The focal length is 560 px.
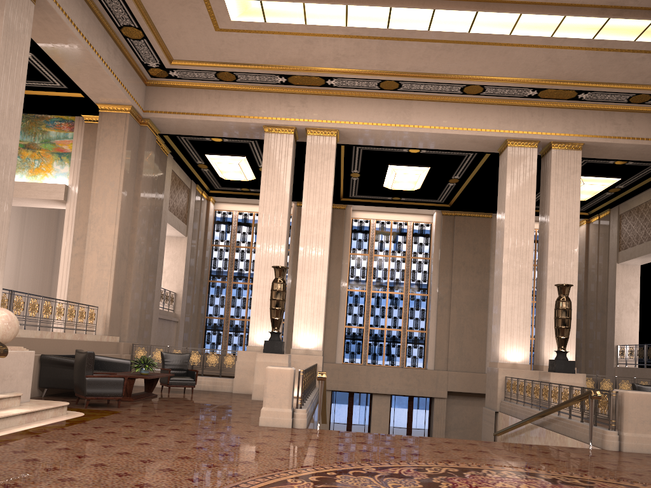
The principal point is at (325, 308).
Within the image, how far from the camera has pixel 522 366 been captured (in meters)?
12.8

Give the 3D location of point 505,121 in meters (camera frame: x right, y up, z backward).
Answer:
(4.22, 4.37, -13.11)

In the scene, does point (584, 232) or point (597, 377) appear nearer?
point (597, 377)

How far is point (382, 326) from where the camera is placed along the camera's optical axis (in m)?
20.3

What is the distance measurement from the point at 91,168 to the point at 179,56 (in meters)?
3.42

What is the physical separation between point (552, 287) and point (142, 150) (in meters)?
10.2

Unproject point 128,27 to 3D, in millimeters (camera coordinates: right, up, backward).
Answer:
(-3912, 5595, -11136)

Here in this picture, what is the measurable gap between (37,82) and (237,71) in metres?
4.34

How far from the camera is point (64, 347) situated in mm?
10333

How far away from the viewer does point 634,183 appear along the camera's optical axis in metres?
16.2

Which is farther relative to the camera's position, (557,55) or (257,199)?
(257,199)

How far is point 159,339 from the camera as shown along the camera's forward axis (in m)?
16.3

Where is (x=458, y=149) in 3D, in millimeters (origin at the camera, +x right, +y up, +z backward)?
(3322, 3994, -14039)

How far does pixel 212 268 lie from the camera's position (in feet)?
67.7

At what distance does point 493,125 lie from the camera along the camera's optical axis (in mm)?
13112

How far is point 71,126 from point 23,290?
773cm

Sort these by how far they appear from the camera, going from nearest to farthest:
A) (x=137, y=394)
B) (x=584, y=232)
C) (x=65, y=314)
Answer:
(x=137, y=394), (x=65, y=314), (x=584, y=232)

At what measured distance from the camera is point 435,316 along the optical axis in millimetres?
19717

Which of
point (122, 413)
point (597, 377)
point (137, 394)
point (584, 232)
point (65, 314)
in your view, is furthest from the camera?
point (584, 232)

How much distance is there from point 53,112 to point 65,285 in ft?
13.7

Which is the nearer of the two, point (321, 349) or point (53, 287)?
point (321, 349)

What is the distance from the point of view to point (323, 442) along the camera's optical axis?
6556 mm

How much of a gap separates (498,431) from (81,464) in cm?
981
